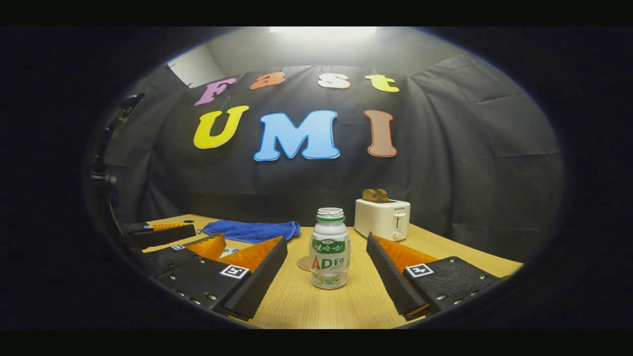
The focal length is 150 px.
<question>If I'm looking through this camera, how far away is the surface at (371, 119)?</question>
<answer>roughly 0.59 m</answer>
<question>depth check: the surface at (372, 249) vs the surface at (243, 193), which is farther</question>
<answer>the surface at (243, 193)</answer>
<question>What is the distance between the surface at (372, 249) and the surface at (273, 182), measured point to point?</question>
<answer>roughly 0.56 m</answer>
<question>Please report the distance between the lens and the surface at (340, 110).</question>
<answer>roughly 0.59 m</answer>
